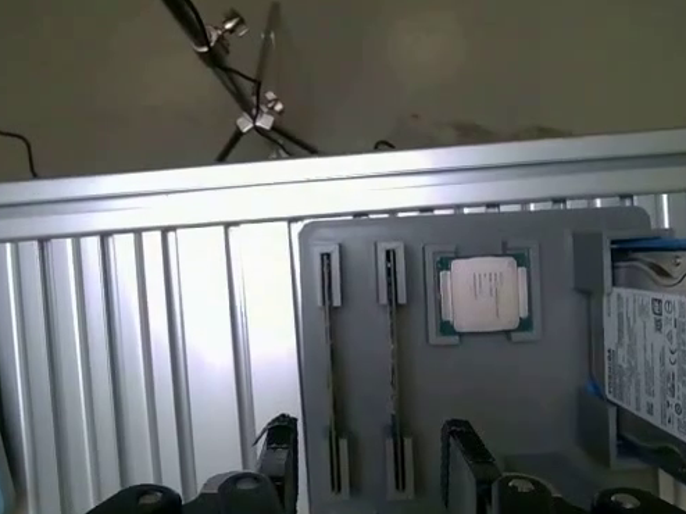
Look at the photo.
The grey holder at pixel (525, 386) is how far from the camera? 32.5 cm
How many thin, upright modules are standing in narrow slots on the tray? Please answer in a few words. Two modules
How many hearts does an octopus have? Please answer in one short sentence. An octopus has three hearts.
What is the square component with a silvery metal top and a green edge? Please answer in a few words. A computer processor
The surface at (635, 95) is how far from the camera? 118.5 cm
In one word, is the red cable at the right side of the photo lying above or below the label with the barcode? Blue
